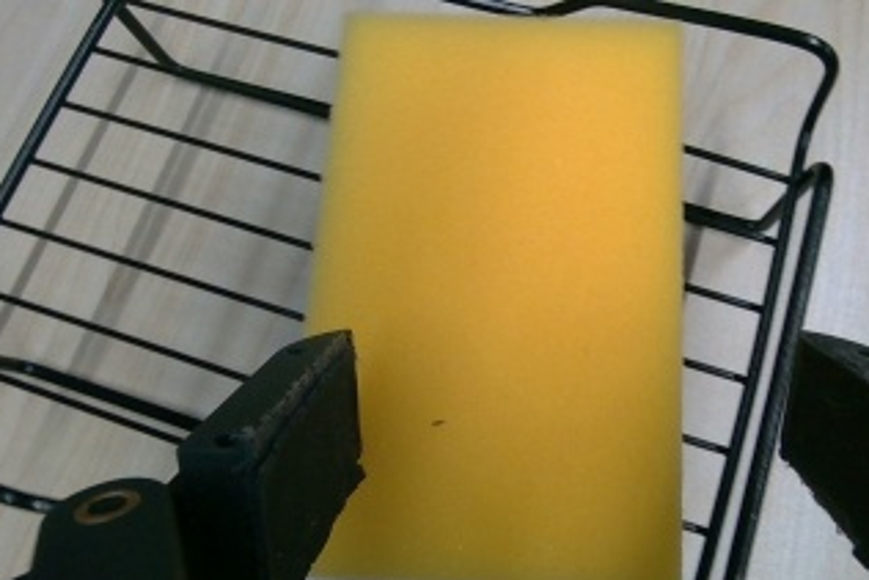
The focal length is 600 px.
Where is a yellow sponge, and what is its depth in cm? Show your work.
Pixel: (501, 290)
Endpoints: (309, 307), (680, 307)
Size in the image = 680 - 309 = 371 px
Physical size ≈ 7.2 cm
Distance = focal length × physical size / size in the image = 600 × 7.2 / 371 = 11.6 cm
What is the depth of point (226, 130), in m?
0.191
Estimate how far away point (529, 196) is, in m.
0.118
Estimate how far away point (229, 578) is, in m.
0.067
